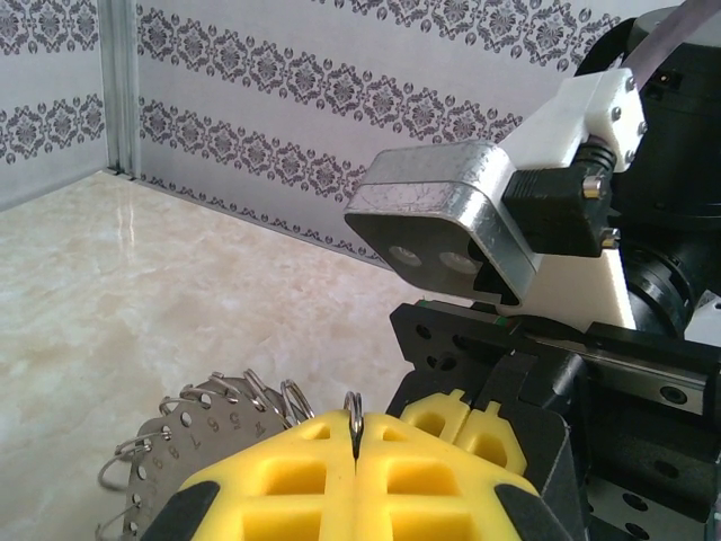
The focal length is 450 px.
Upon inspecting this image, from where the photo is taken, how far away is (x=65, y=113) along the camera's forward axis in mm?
644

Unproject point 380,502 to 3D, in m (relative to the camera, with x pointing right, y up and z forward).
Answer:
(0.004, -0.031, 0.060)

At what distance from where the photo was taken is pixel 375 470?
0.224 feet

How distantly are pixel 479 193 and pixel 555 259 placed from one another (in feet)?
0.13

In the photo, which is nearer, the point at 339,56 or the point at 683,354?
the point at 683,354

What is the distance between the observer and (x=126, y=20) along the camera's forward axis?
66.0cm

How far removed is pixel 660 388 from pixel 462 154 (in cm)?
8.0

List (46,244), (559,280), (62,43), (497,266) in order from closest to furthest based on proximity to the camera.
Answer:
(497,266), (559,280), (46,244), (62,43)

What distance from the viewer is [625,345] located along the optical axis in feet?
0.39

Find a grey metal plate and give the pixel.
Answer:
(170, 479)

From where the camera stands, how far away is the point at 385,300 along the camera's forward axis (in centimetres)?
58.6

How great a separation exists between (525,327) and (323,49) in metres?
0.59

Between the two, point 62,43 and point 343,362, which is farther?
point 62,43

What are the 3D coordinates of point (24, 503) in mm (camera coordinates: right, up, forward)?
(-220, -153, 293)

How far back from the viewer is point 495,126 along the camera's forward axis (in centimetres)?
60.5

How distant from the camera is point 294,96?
65.8cm

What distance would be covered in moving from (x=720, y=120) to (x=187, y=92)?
721 millimetres

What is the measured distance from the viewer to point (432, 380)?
140 mm
